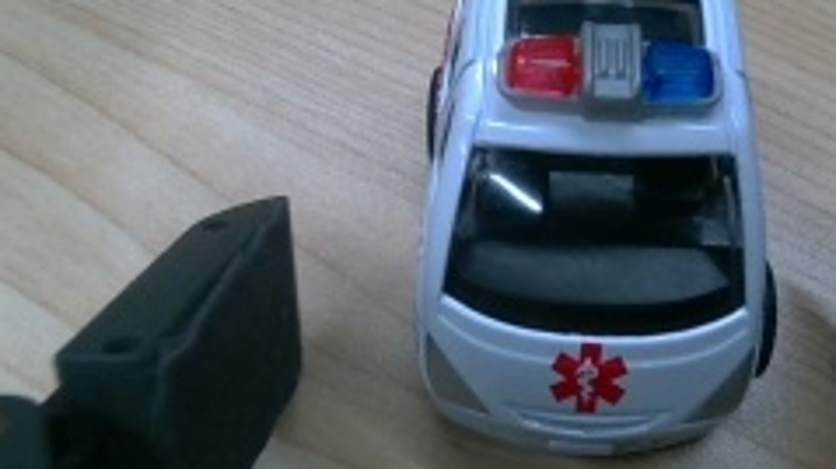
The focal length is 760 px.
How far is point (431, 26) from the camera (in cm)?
13.2
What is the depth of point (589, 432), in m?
0.088
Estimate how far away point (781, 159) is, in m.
0.119
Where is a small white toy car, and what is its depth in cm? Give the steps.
Location: (596, 299)
Edges: (431, 176), (757, 176)
Apparent span = 757 − 431 = 326 px
Physical span ≈ 3.3 cm
Depth = focal length × physical span ÷ apparent span = 760 × 3.3 ÷ 326 = 7.7 cm
